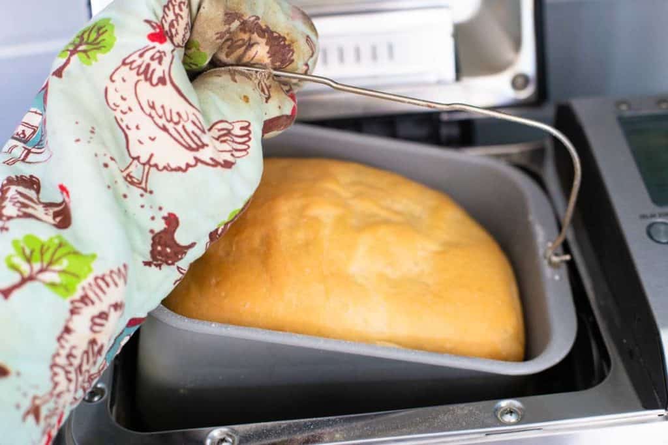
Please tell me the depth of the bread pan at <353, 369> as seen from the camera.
17.6 in
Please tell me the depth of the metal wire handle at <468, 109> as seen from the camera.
17.5 in
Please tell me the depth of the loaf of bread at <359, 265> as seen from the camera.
18.4 in
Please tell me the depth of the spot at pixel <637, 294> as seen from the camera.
18.1 in
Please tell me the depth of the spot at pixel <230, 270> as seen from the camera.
18.2 in
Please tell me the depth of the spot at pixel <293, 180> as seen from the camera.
19.8 in
